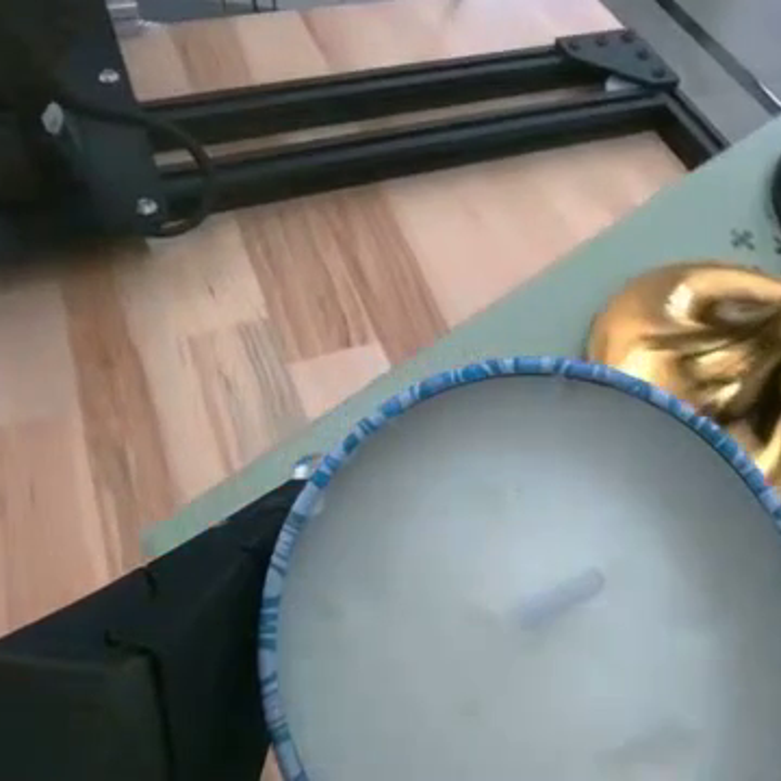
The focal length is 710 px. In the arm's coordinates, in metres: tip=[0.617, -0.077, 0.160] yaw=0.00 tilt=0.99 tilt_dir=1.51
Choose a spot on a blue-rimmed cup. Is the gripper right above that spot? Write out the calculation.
Blue-rimmed cup: at (549, 573)
Where the gripper would land: (519, 511)
Error right in the image ≈ -0.002 m
Error up in the image ≈ -0.019 m
Image right, in the arm's axes = (cos(yaw), sin(yaw)) = (cos(0.00), sin(0.00)) = (1.000, 0.000)
Image up, in the arm's axes = (-sin(yaw), cos(yaw)) = (0.000, 1.000)
Move = error right × image right + error up × image up = -0.002 × (1.000, 0.000) + (-0.019) × (0.000, 1.000) = (-0.002, -0.019) m
New position = tip + move = (0.617, -0.077) + (-0.002, -0.019) = (0.615, -0.096) m
Distance to move = √((-0.002)² + (-0.019)²) = 0.019 m
Lined up (within 0.02 m)? 0.019 < 0.02, so yes
